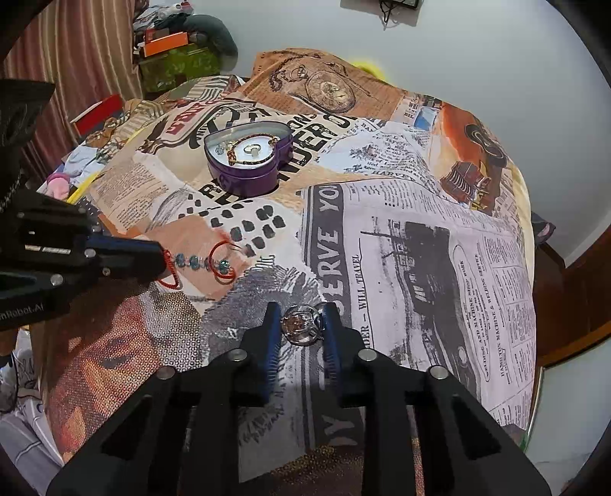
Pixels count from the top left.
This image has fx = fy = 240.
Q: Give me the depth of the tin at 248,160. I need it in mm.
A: Somewhere near 226mm.
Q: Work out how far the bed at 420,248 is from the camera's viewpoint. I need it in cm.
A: 18cm from the camera.
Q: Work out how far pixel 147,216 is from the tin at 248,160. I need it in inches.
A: Roughly 5in.
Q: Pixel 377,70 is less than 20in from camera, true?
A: no
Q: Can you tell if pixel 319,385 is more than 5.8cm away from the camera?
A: yes
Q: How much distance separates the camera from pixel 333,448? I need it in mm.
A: About 75mm from the camera.
